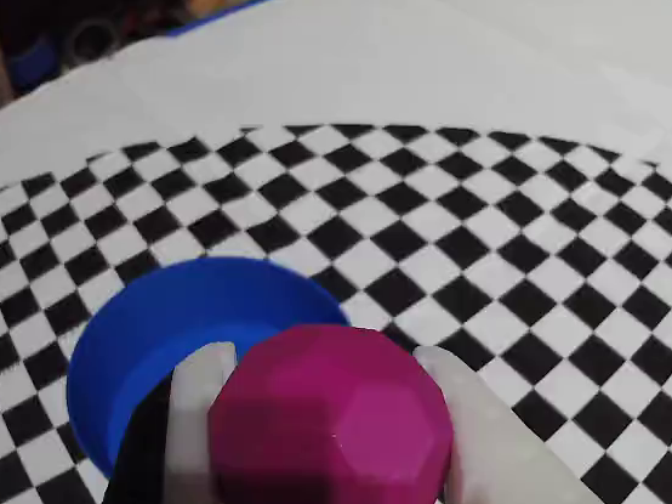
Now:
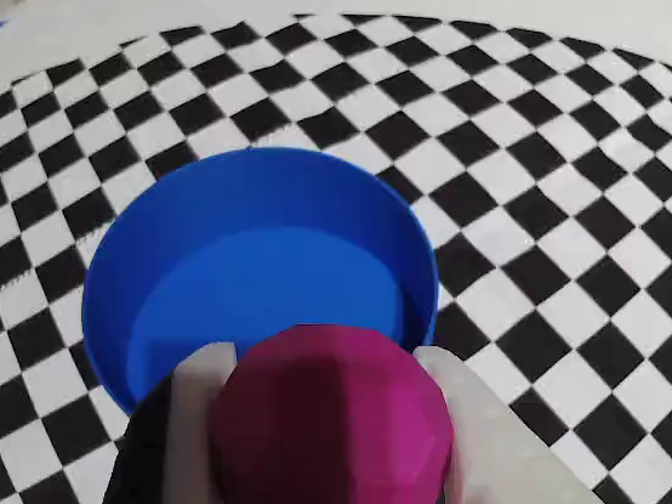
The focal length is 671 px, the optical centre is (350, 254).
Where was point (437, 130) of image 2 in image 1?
[370, 231]
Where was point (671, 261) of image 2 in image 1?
[593, 331]
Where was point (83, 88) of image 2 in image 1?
[55, 199]
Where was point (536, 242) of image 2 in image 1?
[463, 325]
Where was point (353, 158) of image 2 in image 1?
[292, 262]
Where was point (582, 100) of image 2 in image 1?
[507, 191]
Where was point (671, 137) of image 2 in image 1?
[594, 216]
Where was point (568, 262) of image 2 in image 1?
[491, 341]
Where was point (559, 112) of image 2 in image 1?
[485, 204]
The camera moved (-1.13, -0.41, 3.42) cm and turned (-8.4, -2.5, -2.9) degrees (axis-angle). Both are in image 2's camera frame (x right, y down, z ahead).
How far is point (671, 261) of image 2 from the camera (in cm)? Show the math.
Match in image 1: (593, 331)
Lens distortion: too large to triangulate
Depth by eye ≈ 23.4 cm
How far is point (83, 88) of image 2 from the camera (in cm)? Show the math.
Match in image 1: (55, 199)
Lens distortion: too large to triangulate
Depth by eye ≈ 29.9 cm
